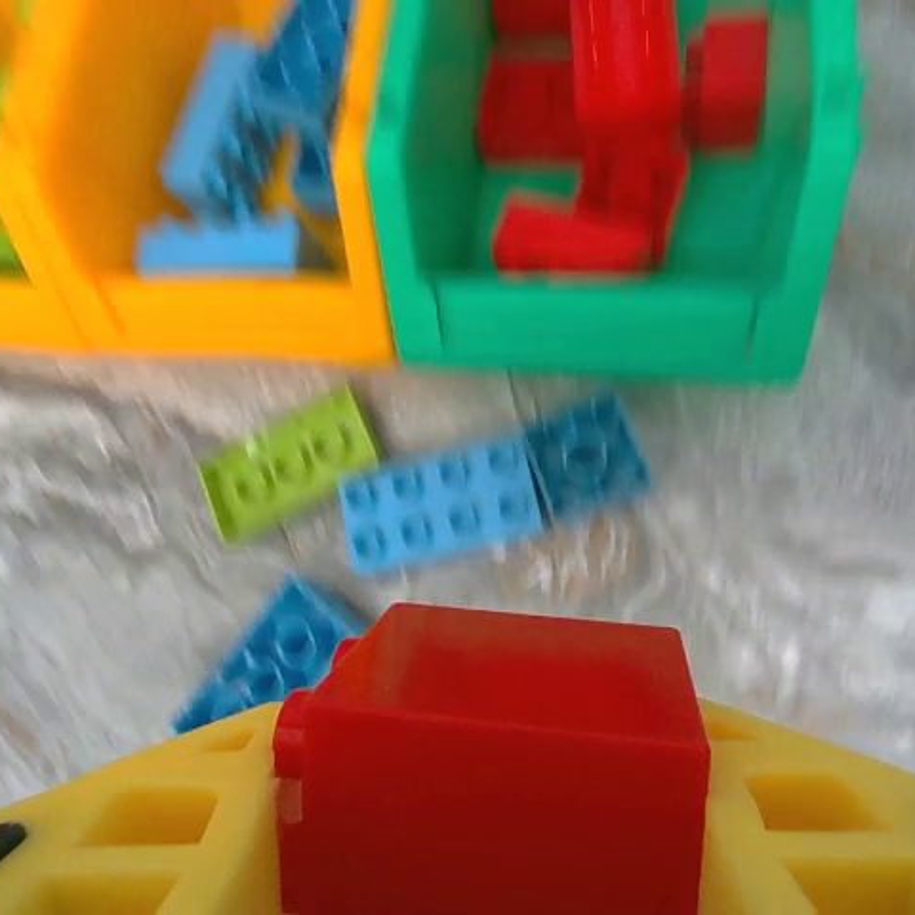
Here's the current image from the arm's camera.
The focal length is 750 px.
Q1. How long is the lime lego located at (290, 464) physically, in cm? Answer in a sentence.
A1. The actual length of the lime lego located at (290, 464) is close to 6.7cm.

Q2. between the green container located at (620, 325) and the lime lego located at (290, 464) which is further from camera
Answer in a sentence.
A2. Measured from the camera, the farther of the green container located at (620, 325) and the lime lego located at (290, 464) is the lime lego.

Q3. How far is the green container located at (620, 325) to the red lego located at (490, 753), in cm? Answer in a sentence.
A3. The segment joining the green container located at (620, 325) and the red lego located at (490, 753) has a length of 16.7cm.

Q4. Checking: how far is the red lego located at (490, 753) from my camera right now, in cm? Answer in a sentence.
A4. From where the picture was taken, the red lego located at (490, 753) is about 6.2cm away.

